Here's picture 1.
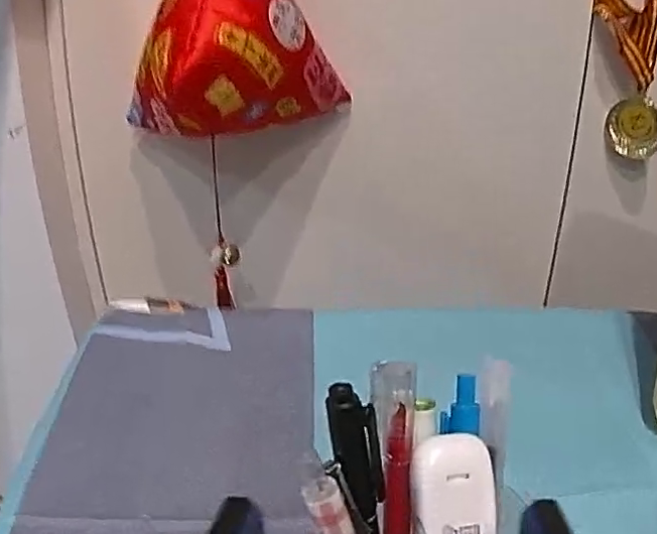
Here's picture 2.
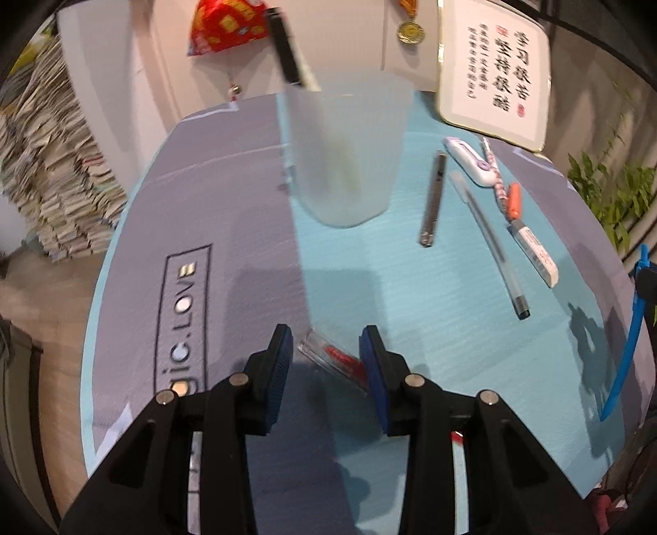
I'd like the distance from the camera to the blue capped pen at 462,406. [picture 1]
around 0.19 m

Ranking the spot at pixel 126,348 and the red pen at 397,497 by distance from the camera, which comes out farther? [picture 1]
the spot at pixel 126,348

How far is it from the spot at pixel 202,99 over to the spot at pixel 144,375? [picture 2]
around 0.63 m

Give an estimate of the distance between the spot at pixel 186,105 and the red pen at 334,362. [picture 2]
around 0.68 m

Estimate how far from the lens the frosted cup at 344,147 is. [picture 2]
around 0.12 m

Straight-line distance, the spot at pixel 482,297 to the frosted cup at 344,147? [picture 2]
around 0.13 m

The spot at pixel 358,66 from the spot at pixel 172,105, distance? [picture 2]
around 0.47 m

